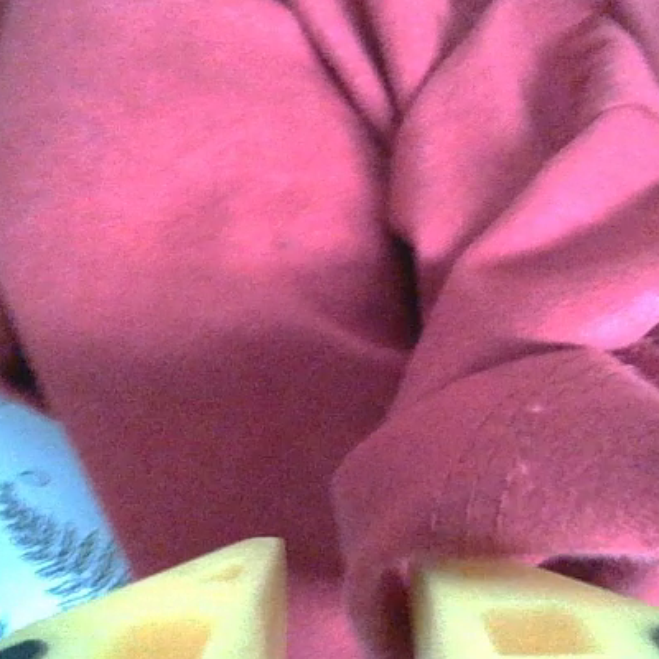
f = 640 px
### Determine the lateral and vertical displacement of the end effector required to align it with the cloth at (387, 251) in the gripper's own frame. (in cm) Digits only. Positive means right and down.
+1, -2

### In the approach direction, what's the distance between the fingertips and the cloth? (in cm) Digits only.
7

